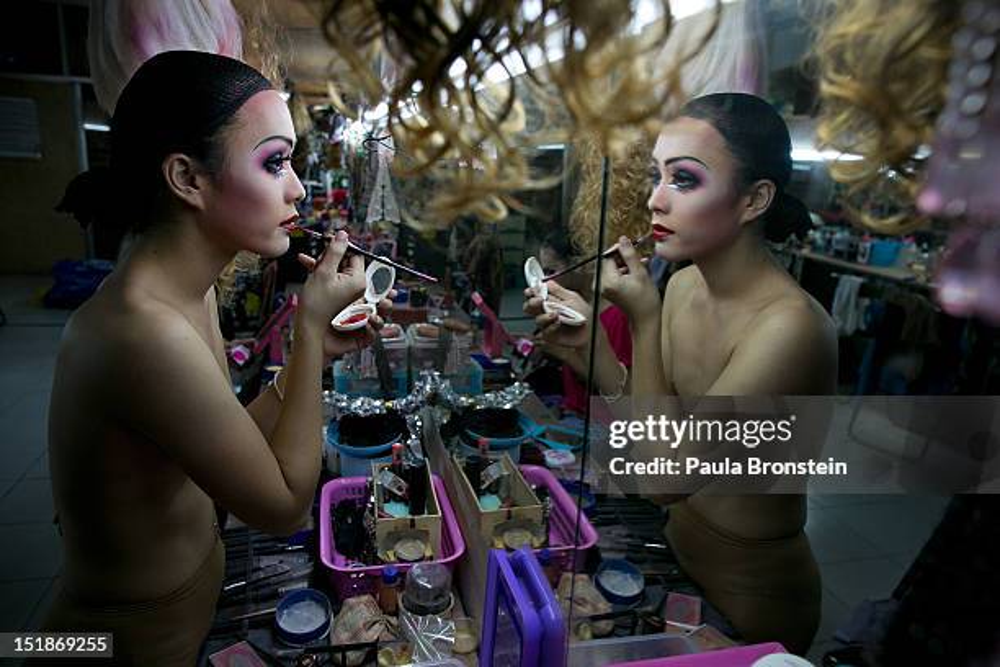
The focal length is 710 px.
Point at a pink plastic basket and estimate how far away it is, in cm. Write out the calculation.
Pixel: (371, 574)
Opposite edges: (321, 543), (459, 532)
Size in the image = √((459 - 321)² + (543 - 532)²) = 138 px
True size ≈ 17.7 cm
Depth = focal length · true size / size in the image = 710 · 17.7 / 138 = 91.1 cm
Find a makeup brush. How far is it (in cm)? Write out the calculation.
Pixel: (365, 254)
Opposite edges: (290, 224), (437, 280)
Size in the image = √((437 - 290)² + (280 - 224)²) = 157 px
True size ≈ 17.5 cm
Depth = focal length · true size / size in the image = 710 · 17.5 / 157 = 79.1 cm
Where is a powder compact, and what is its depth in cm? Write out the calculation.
Pixel: (371, 298)
Opposite edges: (342, 331), (389, 267)
Size in the image = √((389 - 342)² + (331 - 267)²) = 79 px
True size ≈ 9.5 cm
Depth = focal length · true size / size in the image = 710 · 9.5 / 79 = 85.4 cm
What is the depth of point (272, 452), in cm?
69.5
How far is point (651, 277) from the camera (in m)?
0.650
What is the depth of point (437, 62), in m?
0.447
